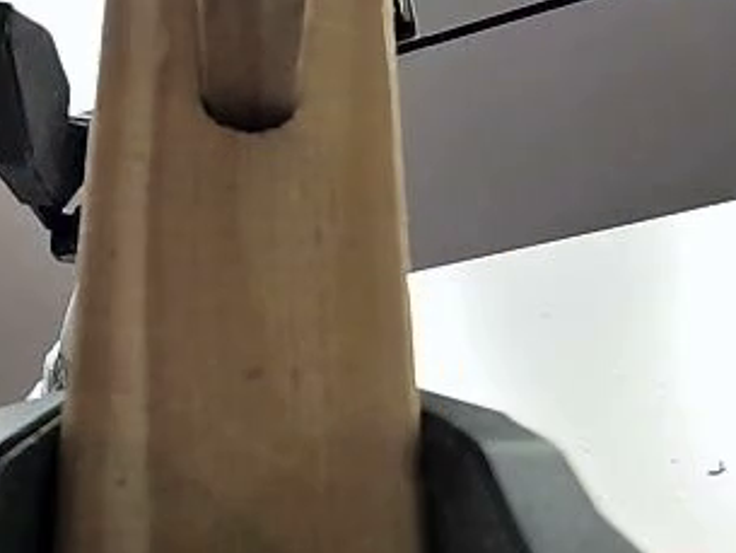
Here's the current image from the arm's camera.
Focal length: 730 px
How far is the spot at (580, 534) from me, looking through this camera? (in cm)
about 6.6 cm
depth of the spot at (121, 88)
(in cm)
about 9.4 cm
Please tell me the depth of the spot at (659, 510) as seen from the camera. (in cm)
about 45.8 cm
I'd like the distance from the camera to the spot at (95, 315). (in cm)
about 8.3 cm
